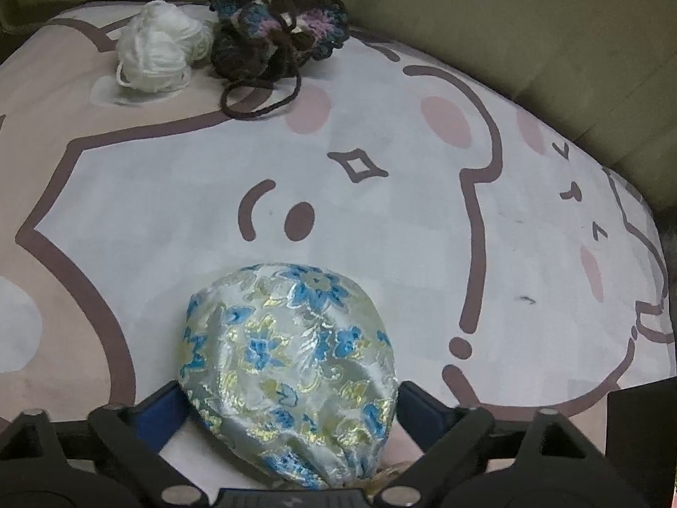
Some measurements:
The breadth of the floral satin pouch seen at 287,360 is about 0.077 meters.
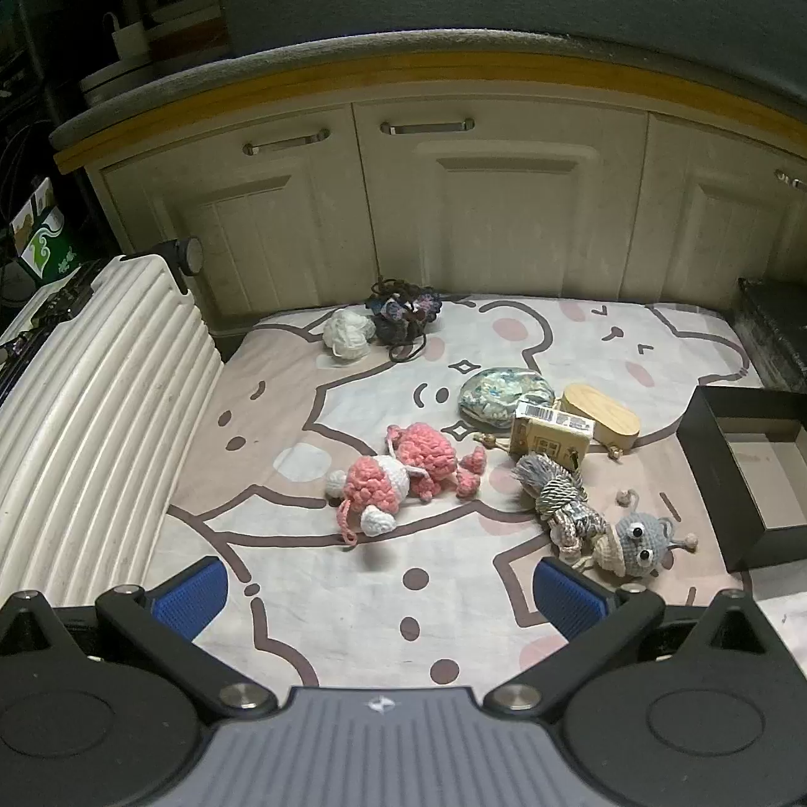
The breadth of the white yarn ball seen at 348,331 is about 0.061 meters.
